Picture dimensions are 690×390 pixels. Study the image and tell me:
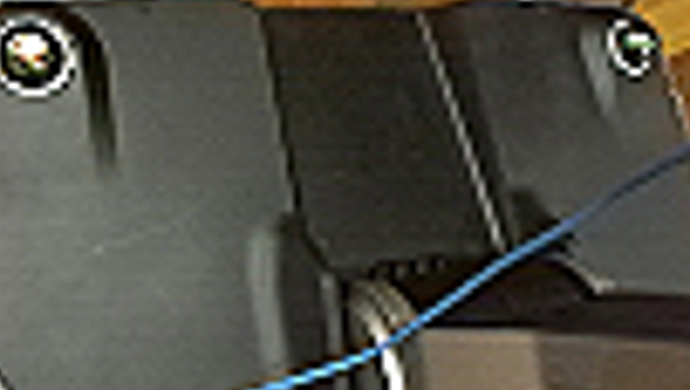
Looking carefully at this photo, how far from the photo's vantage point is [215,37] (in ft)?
1.50

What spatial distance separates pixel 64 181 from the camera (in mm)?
392

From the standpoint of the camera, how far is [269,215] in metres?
0.43

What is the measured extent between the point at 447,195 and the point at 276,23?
0.21 m

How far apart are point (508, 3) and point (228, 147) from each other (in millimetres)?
312

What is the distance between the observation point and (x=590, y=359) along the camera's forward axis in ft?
0.93

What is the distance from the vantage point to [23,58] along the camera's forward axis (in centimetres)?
39.4

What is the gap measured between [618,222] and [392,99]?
0.23 meters

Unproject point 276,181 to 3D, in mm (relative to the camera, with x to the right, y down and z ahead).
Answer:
(-49, -10, 441)

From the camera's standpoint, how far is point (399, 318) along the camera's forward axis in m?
0.36

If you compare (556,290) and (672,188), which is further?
(672,188)

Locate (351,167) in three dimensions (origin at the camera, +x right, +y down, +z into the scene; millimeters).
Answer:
(5, -22, 510)

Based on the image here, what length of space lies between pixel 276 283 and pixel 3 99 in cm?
21.7

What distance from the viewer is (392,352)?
1.169 feet

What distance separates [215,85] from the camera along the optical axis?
17.59 inches

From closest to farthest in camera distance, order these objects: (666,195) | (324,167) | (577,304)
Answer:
(577,304) → (324,167) → (666,195)

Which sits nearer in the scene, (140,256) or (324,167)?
(140,256)

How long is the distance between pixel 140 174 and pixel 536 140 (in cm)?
34.0

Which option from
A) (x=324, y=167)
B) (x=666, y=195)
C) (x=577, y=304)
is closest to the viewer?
(x=577, y=304)

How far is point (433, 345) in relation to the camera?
34.3 cm

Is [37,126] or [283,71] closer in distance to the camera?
[37,126]

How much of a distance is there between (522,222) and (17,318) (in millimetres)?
388

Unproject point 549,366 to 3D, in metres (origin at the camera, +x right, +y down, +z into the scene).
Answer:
(0.096, 0.081, 0.302)
